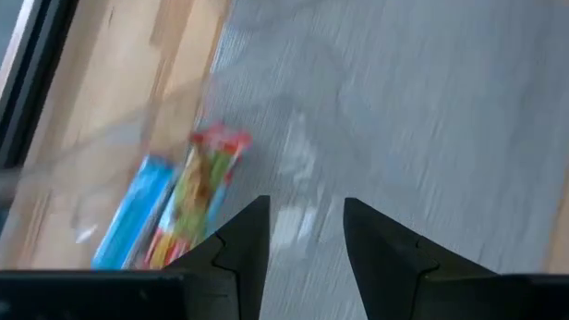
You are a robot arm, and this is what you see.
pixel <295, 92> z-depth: 28.1 cm
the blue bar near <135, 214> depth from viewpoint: 23.7 cm
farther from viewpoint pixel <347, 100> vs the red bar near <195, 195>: pixel <347, 100>
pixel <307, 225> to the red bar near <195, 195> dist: 10.6 cm
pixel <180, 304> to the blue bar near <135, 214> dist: 23.0 cm
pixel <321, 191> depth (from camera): 27.9 cm
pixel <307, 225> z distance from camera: 27.7 cm
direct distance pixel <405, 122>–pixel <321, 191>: 10.5 cm
